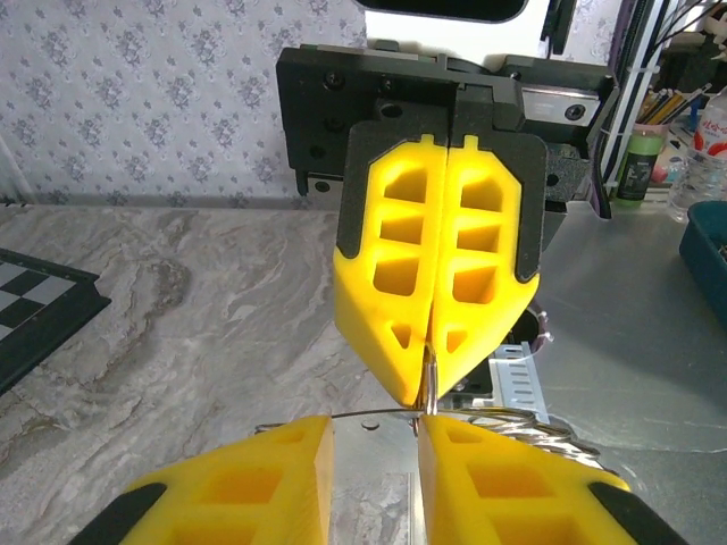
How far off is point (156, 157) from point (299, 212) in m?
0.281

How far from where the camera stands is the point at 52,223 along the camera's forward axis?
2.308 ft

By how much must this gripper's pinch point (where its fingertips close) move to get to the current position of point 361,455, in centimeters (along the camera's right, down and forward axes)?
(-0.8, 12.7, 30.1)

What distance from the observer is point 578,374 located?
45.7 centimetres

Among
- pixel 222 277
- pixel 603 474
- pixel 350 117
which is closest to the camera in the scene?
pixel 603 474

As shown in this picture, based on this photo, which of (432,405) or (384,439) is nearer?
(432,405)

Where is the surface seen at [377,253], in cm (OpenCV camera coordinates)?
(0.2, -0.5, 11.0)

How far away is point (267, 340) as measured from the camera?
502 mm

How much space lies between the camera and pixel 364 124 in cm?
12.1

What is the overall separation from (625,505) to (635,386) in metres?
0.458

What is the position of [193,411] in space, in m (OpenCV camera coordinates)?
(-0.171, 0.135, 0.431)

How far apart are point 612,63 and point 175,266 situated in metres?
0.665

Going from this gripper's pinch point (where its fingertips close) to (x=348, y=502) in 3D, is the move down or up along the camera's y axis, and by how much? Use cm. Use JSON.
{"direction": "down", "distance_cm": 15.2}

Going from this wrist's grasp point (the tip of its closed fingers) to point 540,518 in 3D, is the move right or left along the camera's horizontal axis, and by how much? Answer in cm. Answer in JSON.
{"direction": "right", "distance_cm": 2.1}

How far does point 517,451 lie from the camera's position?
0.238 feet

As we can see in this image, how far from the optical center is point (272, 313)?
1.754 feet

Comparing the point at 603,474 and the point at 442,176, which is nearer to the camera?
the point at 603,474

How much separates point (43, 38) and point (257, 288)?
0.507 m

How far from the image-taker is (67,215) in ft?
2.367

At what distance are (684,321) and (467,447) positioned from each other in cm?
55.8

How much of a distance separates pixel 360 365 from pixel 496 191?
1.243ft

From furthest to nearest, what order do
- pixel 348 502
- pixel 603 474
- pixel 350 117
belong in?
pixel 348 502 → pixel 350 117 → pixel 603 474

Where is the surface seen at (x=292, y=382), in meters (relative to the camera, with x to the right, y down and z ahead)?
(-0.079, 0.112, 0.457)

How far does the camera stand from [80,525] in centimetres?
35.2

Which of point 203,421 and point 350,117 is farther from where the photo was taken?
point 203,421

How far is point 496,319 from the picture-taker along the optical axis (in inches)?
4.21

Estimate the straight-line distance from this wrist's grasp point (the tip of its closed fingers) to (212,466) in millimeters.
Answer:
35
